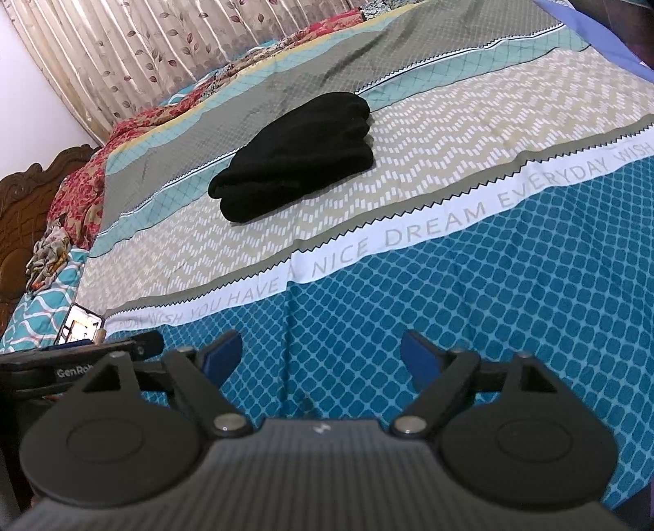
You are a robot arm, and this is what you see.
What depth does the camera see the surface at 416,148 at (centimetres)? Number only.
32.6
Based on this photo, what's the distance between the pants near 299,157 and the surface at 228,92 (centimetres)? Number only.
51.7
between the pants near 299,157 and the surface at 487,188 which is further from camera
pants near 299,157
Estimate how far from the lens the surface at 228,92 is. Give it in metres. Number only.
0.679
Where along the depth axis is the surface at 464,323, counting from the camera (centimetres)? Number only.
17.5
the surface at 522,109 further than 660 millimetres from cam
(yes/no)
No.
